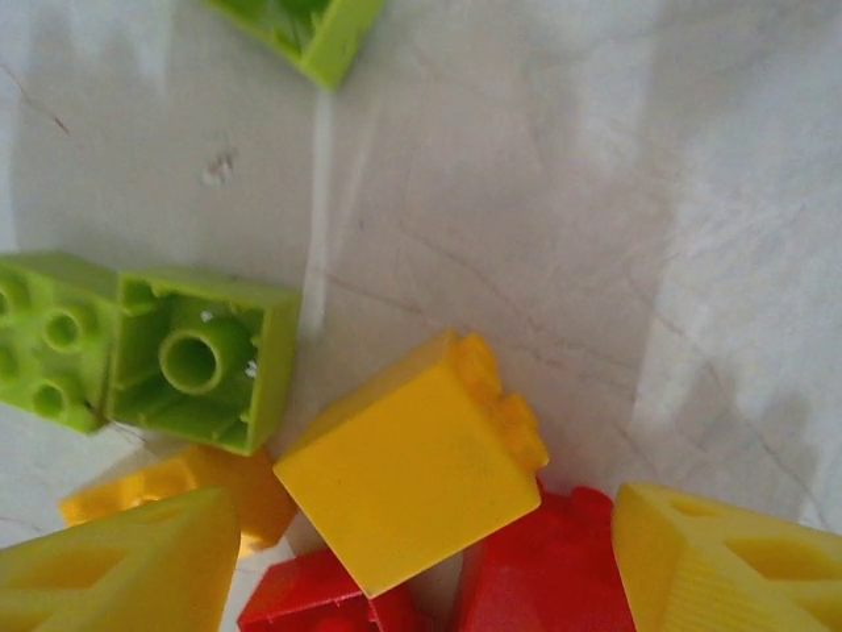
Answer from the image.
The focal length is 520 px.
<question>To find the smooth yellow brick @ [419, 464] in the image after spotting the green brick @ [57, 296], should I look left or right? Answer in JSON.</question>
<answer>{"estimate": "right"}</answer>
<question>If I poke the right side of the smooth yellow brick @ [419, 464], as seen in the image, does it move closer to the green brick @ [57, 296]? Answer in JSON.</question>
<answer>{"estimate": "yes"}</answer>
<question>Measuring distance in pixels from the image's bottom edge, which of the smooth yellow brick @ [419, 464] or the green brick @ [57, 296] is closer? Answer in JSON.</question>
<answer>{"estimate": "the smooth yellow brick"}</answer>
